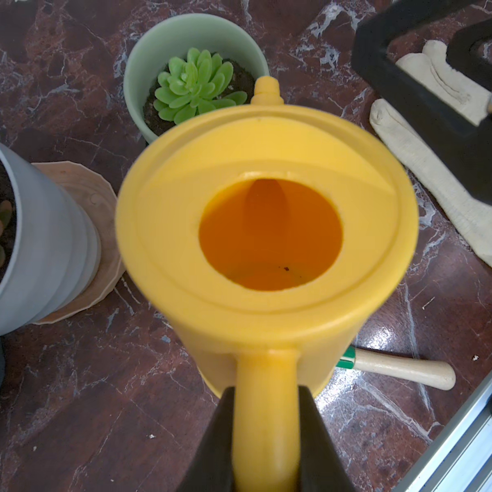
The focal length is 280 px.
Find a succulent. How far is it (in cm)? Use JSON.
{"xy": [197, 77], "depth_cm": 19.8}
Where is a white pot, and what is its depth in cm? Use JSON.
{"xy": [55, 257], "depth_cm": 17.3}
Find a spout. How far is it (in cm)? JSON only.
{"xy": [265, 89], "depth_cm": 10.7}
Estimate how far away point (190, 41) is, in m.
0.209
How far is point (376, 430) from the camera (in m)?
0.256
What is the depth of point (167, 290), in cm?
6.7
